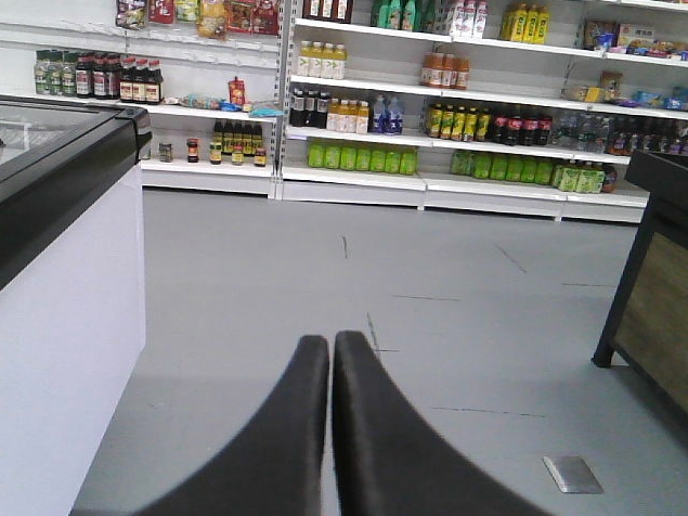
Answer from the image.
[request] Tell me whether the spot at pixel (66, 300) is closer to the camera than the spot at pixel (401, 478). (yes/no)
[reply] no
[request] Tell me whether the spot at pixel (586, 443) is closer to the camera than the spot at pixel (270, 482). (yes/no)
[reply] no
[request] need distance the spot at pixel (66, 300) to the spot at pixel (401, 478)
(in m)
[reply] 0.73 m
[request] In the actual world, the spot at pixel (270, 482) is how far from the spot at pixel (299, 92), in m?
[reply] 3.21 m
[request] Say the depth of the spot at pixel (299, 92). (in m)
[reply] 3.11 m
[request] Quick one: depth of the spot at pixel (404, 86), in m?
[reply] 3.13 m
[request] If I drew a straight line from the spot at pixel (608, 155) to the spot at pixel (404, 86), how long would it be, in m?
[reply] 1.35 m
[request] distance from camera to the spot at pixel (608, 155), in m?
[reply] 3.36 m
